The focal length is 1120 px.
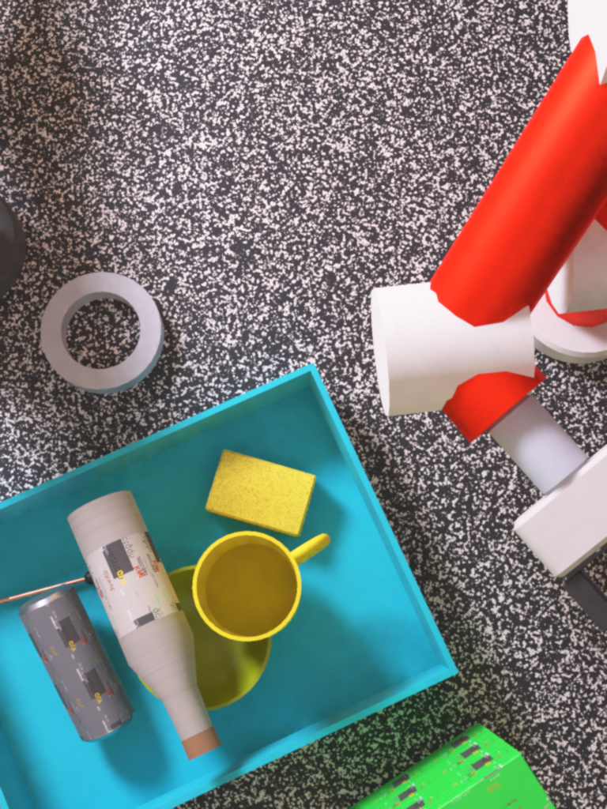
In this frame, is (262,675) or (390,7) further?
(390,7)

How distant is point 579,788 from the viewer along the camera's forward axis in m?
1.017

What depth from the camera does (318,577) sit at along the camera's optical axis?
104.7cm

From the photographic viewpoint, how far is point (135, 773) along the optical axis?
1017mm

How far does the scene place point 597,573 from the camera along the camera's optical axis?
3.445ft

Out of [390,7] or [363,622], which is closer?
[363,622]

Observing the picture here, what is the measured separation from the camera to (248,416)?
1.073 metres

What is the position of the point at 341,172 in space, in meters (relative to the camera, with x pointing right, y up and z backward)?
(0.038, 0.232, -1.117)

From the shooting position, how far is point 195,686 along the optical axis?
94.7cm

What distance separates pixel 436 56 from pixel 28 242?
1.488 ft

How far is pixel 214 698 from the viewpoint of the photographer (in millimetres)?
1000

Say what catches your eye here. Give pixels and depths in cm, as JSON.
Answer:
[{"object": "mug", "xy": [250, 584], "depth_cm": 99.7}, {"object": "bottle", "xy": [145, 611], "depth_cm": 93.7}]

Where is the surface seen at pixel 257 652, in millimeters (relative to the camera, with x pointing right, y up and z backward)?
(-42, -225, -1013)

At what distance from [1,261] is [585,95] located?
0.569 metres

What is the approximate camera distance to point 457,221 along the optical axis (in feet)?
3.637

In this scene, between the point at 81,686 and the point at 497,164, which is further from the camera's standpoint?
the point at 497,164

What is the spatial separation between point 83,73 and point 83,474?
422 millimetres
